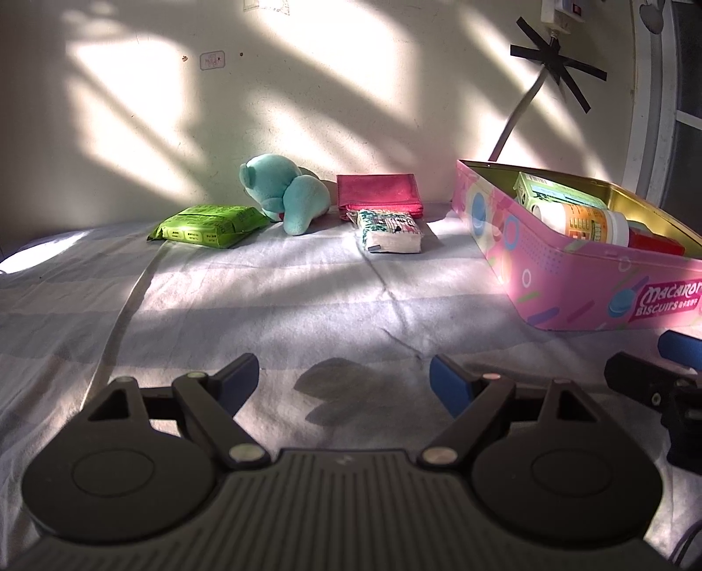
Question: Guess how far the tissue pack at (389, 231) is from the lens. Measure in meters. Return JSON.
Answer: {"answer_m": 0.297}

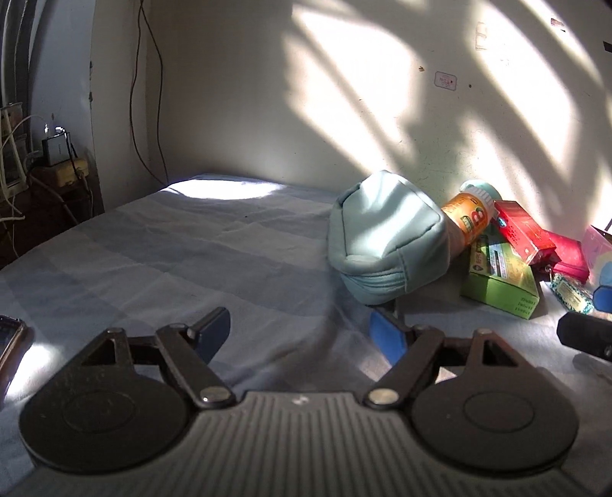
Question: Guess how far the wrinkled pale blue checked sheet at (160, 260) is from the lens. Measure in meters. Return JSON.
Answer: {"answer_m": 0.256}

